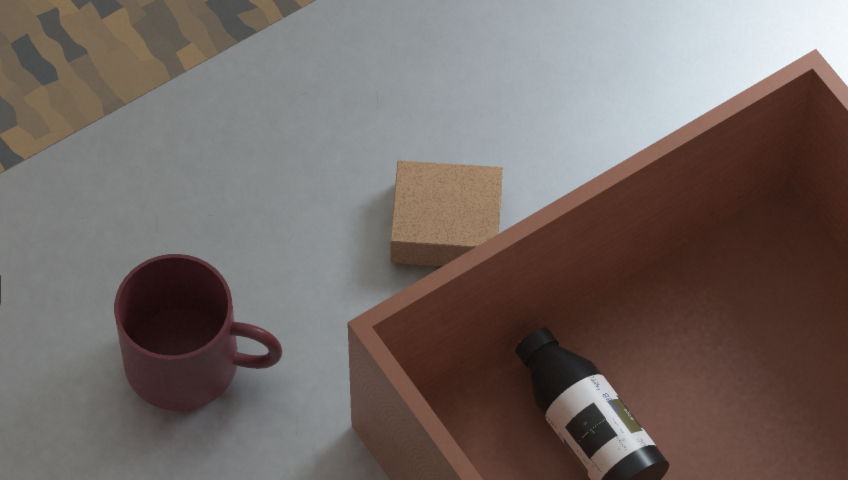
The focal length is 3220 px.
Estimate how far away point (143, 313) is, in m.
2.38
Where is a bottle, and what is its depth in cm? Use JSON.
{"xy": [588, 413], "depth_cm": 230.6}
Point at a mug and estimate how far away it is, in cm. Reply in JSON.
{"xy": [182, 333], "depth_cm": 239.0}
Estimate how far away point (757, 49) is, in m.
2.51
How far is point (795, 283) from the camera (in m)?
2.41
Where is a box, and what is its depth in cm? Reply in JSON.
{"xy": [443, 211], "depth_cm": 240.4}
